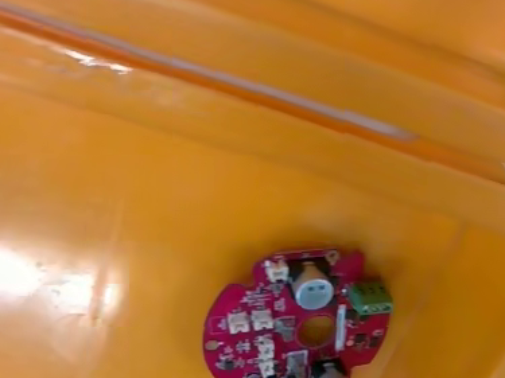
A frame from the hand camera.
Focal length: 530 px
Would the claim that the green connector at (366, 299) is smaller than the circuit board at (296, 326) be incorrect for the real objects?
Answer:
No
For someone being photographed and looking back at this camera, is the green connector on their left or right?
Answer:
Left
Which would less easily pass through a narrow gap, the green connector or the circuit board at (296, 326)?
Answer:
The circuit board
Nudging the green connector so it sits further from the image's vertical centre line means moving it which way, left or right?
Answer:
Right
